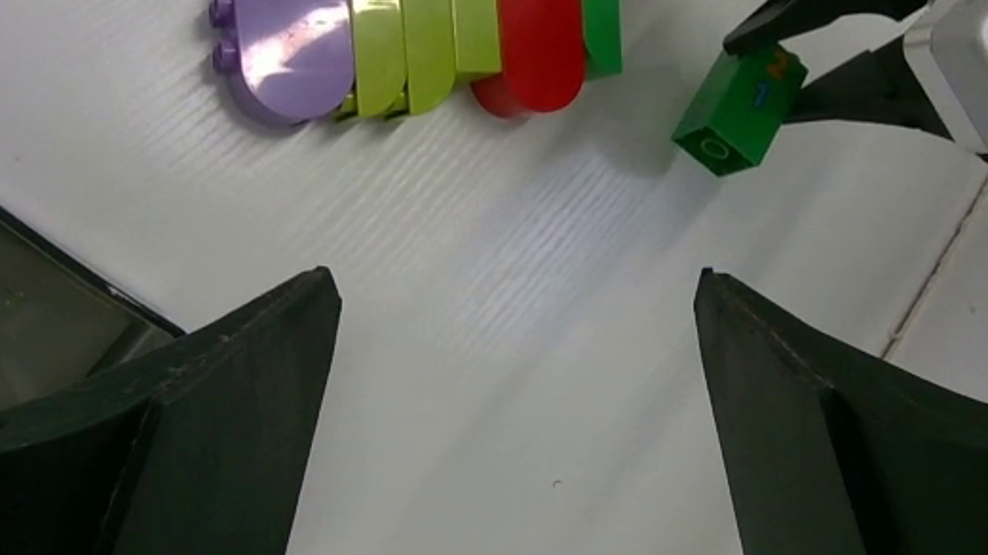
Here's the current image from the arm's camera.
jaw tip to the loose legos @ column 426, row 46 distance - 150 millimetres
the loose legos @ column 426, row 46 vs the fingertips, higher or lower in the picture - higher
